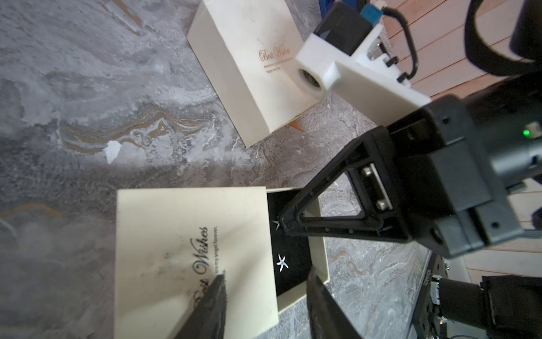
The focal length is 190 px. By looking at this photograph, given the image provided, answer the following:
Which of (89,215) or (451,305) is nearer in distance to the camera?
(89,215)

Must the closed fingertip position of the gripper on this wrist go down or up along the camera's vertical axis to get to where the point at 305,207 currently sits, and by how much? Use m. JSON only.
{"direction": "up", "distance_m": 0.028}

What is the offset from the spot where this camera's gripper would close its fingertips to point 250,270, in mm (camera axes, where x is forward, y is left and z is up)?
(12, 9, -1)

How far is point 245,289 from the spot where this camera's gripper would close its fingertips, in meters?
0.016

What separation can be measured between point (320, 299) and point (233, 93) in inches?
5.14

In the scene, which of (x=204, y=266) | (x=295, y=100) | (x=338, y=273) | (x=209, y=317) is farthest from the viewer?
(x=338, y=273)

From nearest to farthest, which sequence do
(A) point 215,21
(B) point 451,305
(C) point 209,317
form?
1. (C) point 209,317
2. (A) point 215,21
3. (B) point 451,305

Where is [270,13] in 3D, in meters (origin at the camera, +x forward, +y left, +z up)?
(0.157, -0.004, 0.124)

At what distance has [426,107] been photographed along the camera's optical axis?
8.4 cm

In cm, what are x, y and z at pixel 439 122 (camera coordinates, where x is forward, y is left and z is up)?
(8.2, -7.5, 2.1)

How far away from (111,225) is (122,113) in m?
0.062

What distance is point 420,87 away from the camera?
51.9 cm

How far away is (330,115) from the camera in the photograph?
25.4cm

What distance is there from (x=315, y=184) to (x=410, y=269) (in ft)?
1.064

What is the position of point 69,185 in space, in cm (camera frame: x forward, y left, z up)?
(9.6, 10.0, -0.6)

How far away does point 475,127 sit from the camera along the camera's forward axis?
87mm

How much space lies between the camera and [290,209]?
0.137m

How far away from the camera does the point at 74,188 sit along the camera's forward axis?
0.318ft

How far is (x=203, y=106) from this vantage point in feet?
0.480

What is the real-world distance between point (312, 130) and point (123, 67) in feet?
0.592

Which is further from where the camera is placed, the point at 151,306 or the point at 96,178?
the point at 96,178

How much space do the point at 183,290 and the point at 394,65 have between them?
0.173 m

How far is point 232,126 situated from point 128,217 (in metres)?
0.100

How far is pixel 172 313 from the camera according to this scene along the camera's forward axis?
0.082m

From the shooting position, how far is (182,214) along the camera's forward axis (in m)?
0.092

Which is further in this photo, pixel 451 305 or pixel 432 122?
pixel 451 305

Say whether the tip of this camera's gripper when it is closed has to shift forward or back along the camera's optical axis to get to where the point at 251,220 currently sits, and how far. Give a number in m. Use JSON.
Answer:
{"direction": "forward", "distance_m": 0.018}
